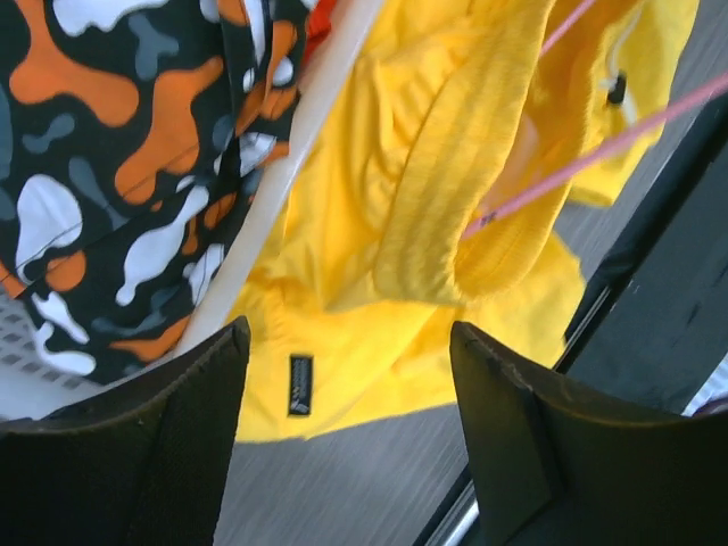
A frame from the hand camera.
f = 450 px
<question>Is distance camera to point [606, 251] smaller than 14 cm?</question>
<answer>No</answer>
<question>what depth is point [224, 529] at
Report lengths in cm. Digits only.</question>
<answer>33.3</answer>
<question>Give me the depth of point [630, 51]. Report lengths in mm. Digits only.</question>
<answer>273</answer>
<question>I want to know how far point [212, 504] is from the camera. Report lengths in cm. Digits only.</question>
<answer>10.9</answer>
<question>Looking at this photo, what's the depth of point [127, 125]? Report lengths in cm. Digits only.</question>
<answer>16.6</answer>
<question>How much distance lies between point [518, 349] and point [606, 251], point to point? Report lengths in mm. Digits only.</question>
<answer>114</answer>
